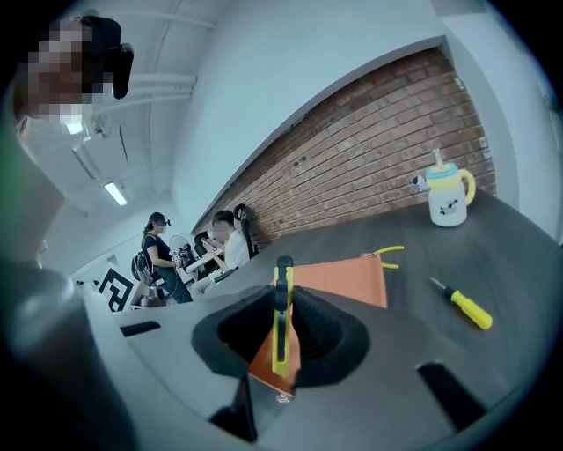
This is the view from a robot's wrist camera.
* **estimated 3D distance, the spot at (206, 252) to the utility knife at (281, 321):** 237.9 centimetres.
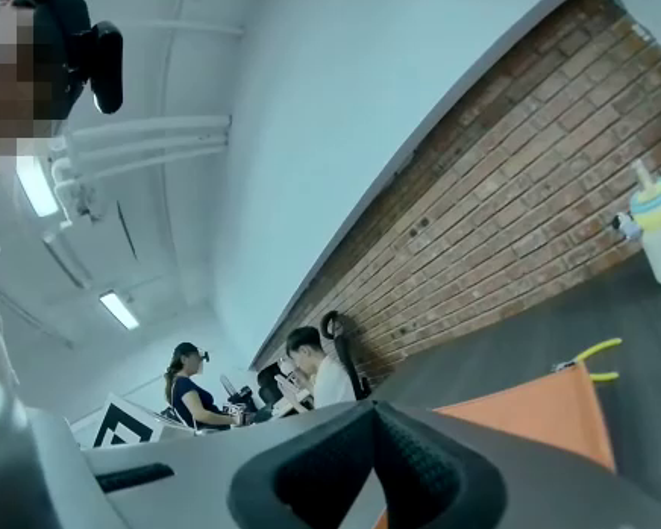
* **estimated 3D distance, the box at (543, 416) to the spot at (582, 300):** 39.8 centimetres.
